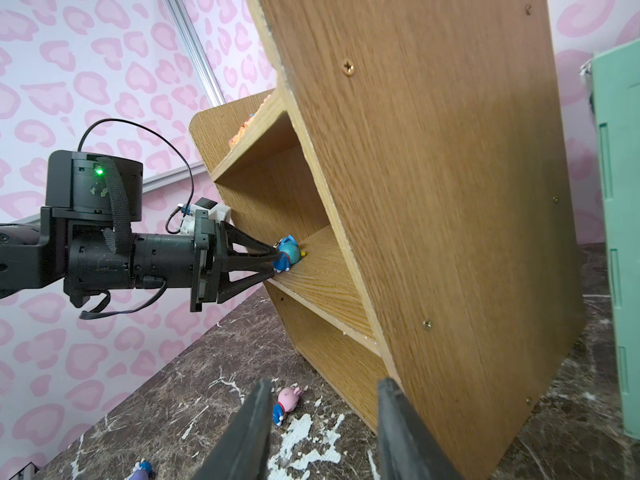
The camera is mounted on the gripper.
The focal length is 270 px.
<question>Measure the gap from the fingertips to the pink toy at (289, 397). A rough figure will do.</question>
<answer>Around 0.32 meters, I'd say.</answer>
